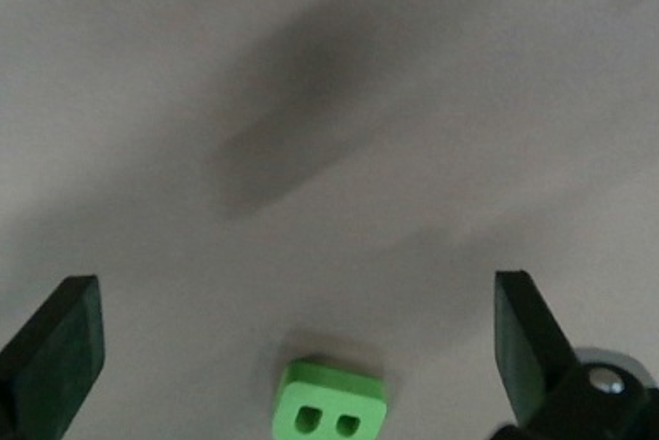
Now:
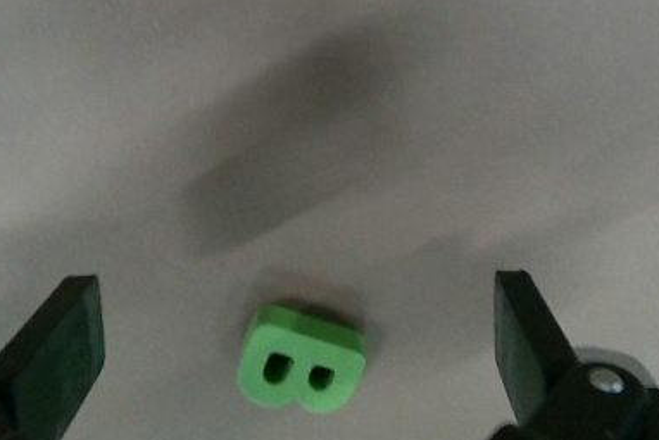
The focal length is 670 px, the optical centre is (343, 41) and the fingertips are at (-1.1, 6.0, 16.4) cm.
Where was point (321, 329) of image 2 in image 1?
[344, 381]
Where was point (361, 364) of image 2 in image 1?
[383, 411]
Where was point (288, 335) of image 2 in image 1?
[316, 389]
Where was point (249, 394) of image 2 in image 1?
out of view
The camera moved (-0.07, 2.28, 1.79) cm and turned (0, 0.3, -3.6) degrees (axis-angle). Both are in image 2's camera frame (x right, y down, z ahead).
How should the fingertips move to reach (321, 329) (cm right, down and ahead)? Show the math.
Match in image 1: (344, 381)
Lens distortion: small
Without the rotation = (344, 381) rotated by (0, -0.3, 3.6) degrees = (319, 380)
Shift in y = 380 - 329 = 51 px
Pixels from centre = 380 - 41 = 339 px
Depth = (focal length · move down - pixels from centre · move ahead) / shift = (670 · 2.28 - 339 · 1.79) / 51 = (1527.6 - 606.81) / 51 = 920.79 / 51 = 18.1 cm
Right of the camera = (x - centre x) · depth / focal length = (321 - 343) · 18.1 / 670 = -0.6 cm
Down from the camera = (y - centre y) · depth / focal length = (329 - 41) · 18.1 / 670 = 7.8 cm
Offset = (right, down, depth) - fingertips = (-0.6, 7.8, 18.1) - (-1.1, 6.0, 16.4) = (0.5, 1.8, 1.7) cm
Between the fingers? no
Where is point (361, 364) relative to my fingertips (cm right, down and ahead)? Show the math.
Match in image 1: (383, 411)
Lens distortion: small
Without the rotation = (383, 411) rotated by (0, -0.3, 3.6) degrees = (356, 413)
Shift in y = 413 - 364 = 49 px
Pixels from centre = 413 - 41 = 372 px
Depth = (focal length · move down - pixels from centre · move ahead) / shift = (670 · 2.28 - 372 · 1.79) / 49 = (1527.6 - 665.88) / 49 = 861.72 / 49 = 17.6 cm
Right of the camera = (x - centre x) · depth / focal length = (361 - 343) · 17.6 / 670 = 0.5 cm
Down from the camera = (y - centre y) · depth / focal length = (364 - 41) · 17.6 / 670 = 8.5 cm
Offset = (right, down, depth) - fingertips = (0.5, 8.5, 17.6) - (-1.1, 6.0, 16.4) = (1.6, 2.5, 1.2) cm
Between the fingers? no
